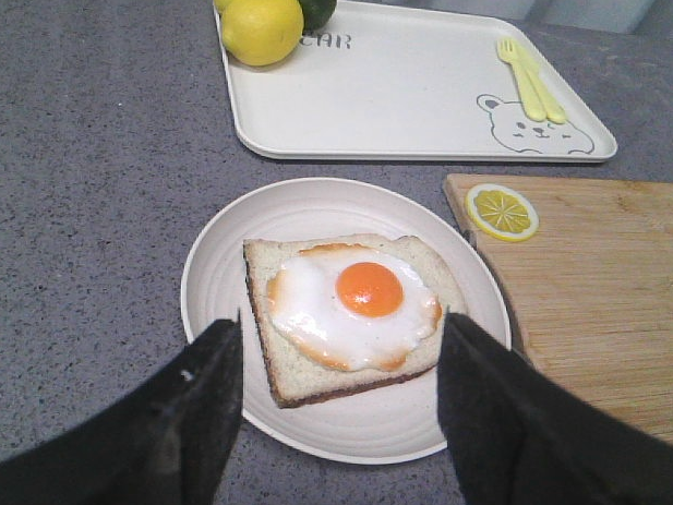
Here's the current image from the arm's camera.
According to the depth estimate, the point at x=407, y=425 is 302 mm from the camera.
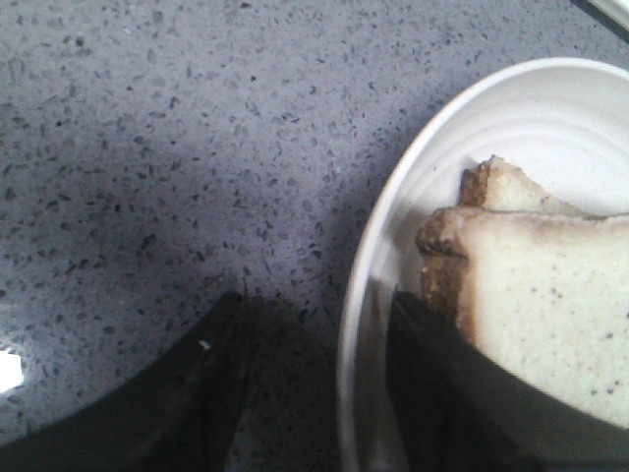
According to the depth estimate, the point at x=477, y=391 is 76 mm from the camera.
